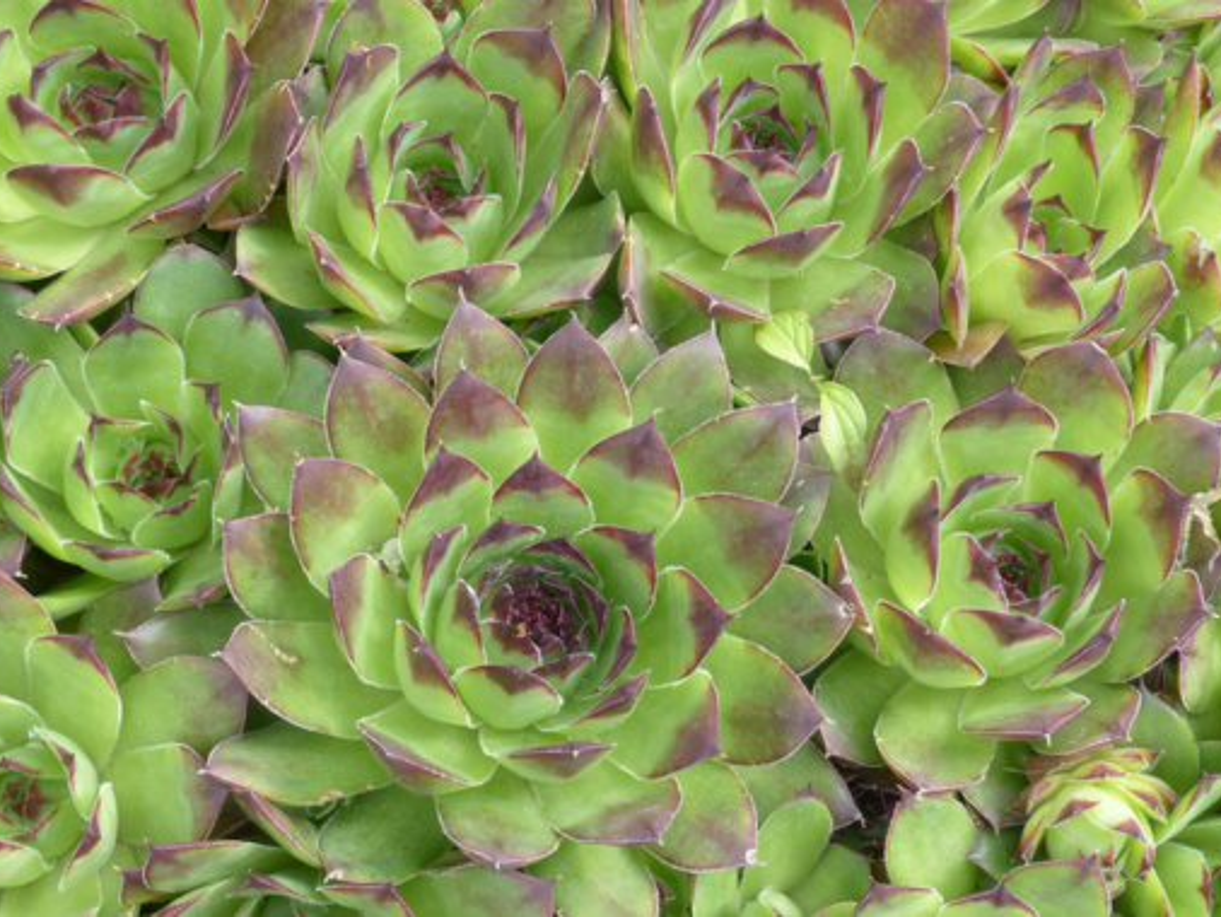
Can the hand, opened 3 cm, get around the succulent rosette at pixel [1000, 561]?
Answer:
No.
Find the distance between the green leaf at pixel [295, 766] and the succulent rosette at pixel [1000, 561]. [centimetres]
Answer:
Looks like 12.1 cm.
